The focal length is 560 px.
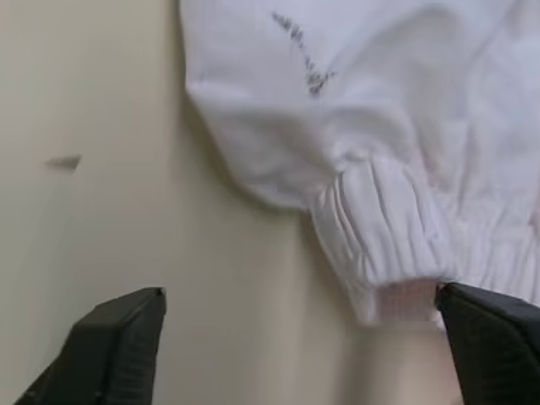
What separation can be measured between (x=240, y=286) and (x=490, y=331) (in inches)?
1.96

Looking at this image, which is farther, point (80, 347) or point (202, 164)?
point (202, 164)

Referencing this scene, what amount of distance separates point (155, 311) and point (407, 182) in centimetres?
5.2

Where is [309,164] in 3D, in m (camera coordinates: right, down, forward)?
(0.007, -0.007, 0.105)

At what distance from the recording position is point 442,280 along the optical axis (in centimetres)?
10.7

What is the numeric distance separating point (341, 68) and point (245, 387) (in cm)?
6.6

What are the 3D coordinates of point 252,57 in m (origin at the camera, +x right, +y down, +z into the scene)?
(-0.003, -0.025, 0.100)

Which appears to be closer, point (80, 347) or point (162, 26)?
point (80, 347)

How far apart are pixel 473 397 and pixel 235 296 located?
4.9cm

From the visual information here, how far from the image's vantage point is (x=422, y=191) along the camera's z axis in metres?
0.11

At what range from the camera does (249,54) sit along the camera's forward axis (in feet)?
0.33

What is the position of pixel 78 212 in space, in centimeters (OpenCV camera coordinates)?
(-3.6, 0.2, 10.3)

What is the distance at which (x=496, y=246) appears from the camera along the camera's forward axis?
12.1cm

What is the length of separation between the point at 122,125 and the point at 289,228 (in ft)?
0.12

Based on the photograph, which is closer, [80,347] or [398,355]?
[80,347]

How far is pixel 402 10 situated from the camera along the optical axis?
11.2cm

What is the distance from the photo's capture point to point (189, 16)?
3.96 inches

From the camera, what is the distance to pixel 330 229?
0.11 m

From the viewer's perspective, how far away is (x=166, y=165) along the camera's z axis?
0.347ft

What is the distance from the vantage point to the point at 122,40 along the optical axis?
0.11 metres

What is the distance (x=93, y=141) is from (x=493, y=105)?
0.08 metres
